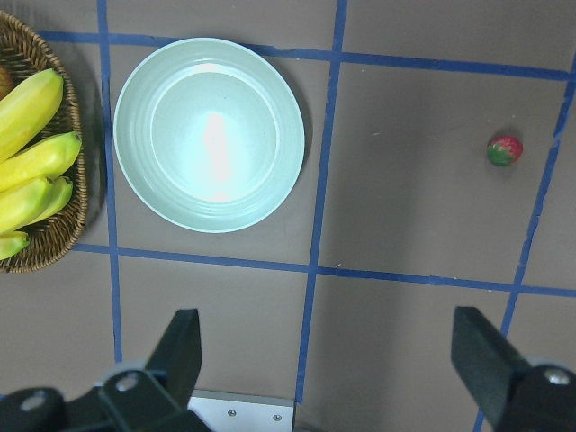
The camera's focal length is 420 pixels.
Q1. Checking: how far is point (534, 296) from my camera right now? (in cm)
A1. Maybe 49 centimeters.

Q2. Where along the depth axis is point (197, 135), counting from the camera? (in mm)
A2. Close to 443 millimeters.

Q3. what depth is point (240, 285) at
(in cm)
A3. It's 50 centimeters away.

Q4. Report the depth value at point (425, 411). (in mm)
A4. I'd say 543 millimeters.

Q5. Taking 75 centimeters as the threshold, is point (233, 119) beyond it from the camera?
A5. no

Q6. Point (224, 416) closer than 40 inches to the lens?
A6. yes

